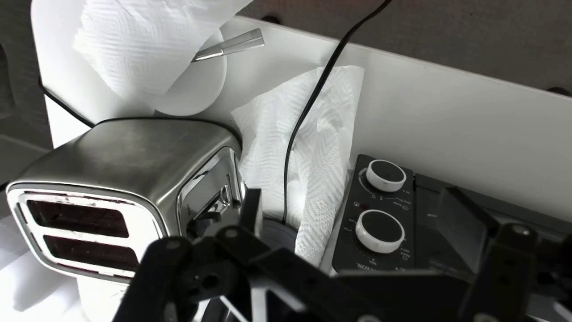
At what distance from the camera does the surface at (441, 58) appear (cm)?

About 103.8 centimeters from the camera.

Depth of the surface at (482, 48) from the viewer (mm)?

993 millimeters from the camera.

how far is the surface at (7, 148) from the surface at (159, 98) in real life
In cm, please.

About 175.8 centimeters, straight-line.

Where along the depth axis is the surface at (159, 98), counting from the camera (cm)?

46.5 centimeters, roughly.

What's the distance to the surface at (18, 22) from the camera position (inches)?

Approximately 56.1 inches.

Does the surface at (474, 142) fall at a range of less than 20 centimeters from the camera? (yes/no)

No

